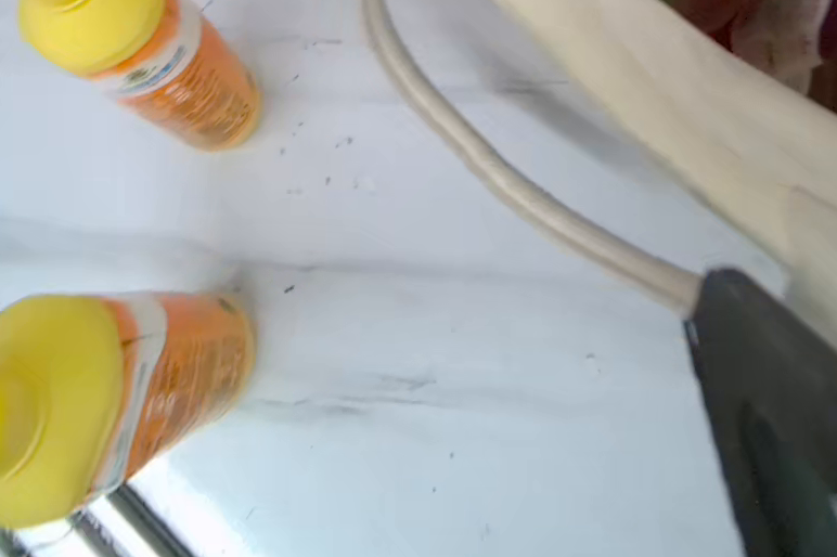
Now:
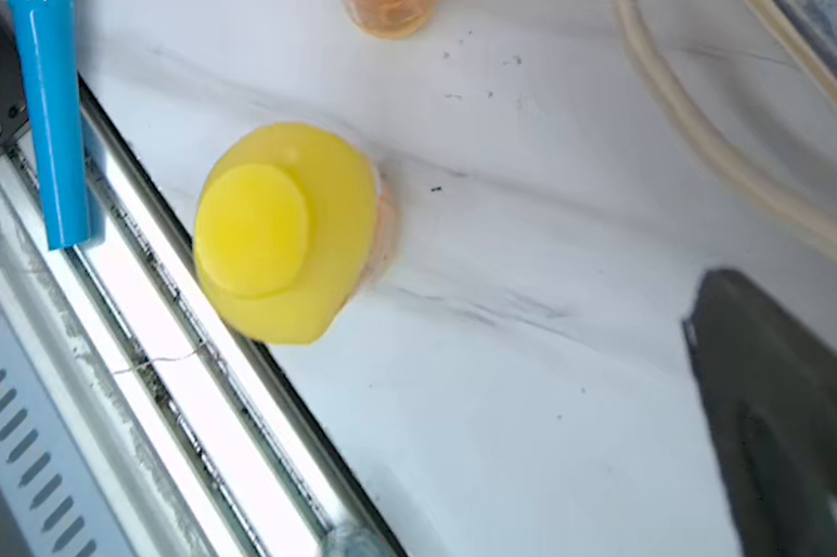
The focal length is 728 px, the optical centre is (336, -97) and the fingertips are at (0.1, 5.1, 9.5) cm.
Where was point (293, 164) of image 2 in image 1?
[8, 345]
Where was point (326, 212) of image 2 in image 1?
[50, 380]
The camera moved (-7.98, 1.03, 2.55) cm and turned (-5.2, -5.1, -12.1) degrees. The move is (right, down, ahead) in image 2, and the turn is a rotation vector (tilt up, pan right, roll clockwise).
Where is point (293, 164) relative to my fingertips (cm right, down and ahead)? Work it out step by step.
Same point in image 1: (8, 345)
Lens distortion: small
Without the rotation = (8, 345) rotated by (5.2, 5.1, 12.1) degrees = (24, 181)
Shift in x = 24 - 293 = -269 px
Pixels from centre = 24 - 336 = -312 px
Depth = (focal length × move right - pixels from centre × move ahead) / shift = (728 × (-7.98) - (-312) × 2.55) / (-269) = (-5809.44 - (-795.6)) / (-269) = -5013.84 / (-269) = 18.6 cm
Right of the camera ≈ -1.1 cm
Down from the camera ≈ 6.2 cm
Offset = (right, down, depth) - fingertips = (-1.1, 6.2, 18.6) - (0.1, 5.1, 9.5) = (-1.2, 1.1, 9.1) cm
Is that point where the fingertips would close? no
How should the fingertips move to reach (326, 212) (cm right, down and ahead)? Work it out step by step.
Same point in image 1: (50, 380)
Lens distortion: small
Without the rotation = (50, 380) rotated by (5.2, 5.1, 12.1) degrees = (55, 220)
Shift in x = 55 - 326 = -271 px
Pixels from centre = 55 - 336 = -281 px
Depth = (focal length × move right - pixels from centre × move ahead) / shift = (728 × (-7.98) - (-281) × 2.55) / (-271) = (-5809.44 - (-716.55)) / (-271) = -5092.89 / (-271) = 18.8 cm
Right of the camera ≈ -0.3 cm
Down from the camera ≈ 7.4 cm
Offset = (right, down, depth) - fingertips = (-0.3, 7.4, 18.8) - (0.1, 5.1, 9.5) = (-0.4, 2.3, 9.3) cm
Is that point where the fingertips would close? no
